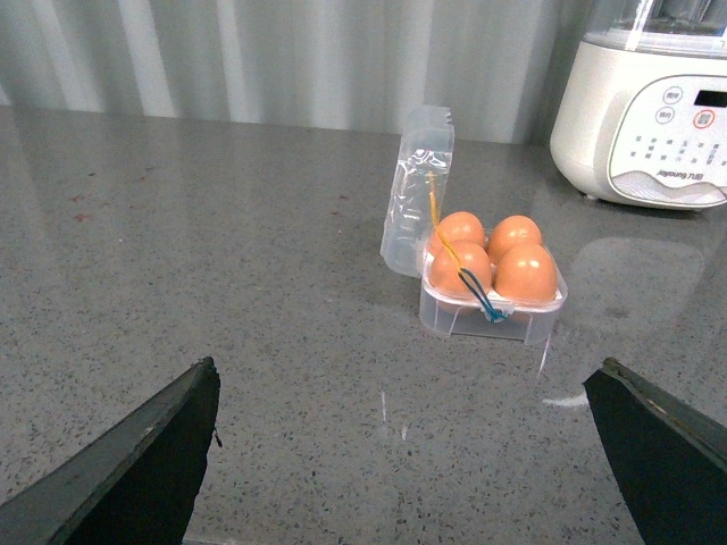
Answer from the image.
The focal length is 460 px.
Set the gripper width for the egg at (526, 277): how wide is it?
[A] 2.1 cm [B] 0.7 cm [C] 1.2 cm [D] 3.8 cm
D
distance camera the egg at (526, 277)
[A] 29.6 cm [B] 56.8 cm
A
